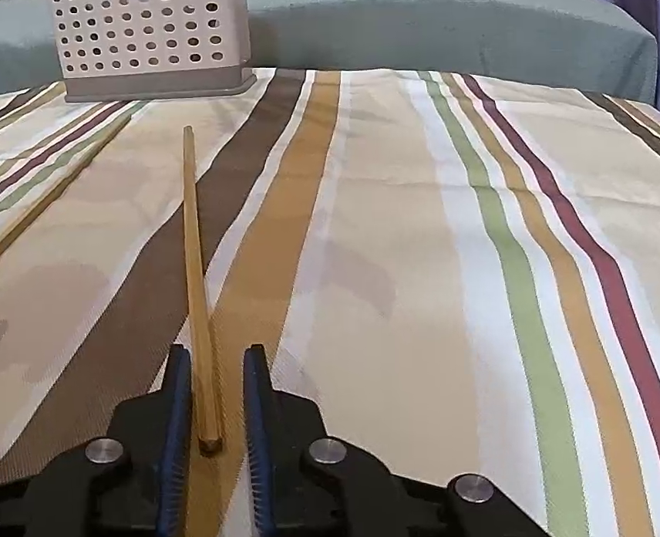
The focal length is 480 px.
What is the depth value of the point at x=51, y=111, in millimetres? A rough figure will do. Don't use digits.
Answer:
Three hundred seventy millimetres
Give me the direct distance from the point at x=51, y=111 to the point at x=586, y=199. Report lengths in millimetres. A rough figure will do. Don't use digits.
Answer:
Four hundred thirty-six millimetres
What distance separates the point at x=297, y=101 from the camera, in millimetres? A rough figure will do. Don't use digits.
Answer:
Three hundred fifty-seven millimetres
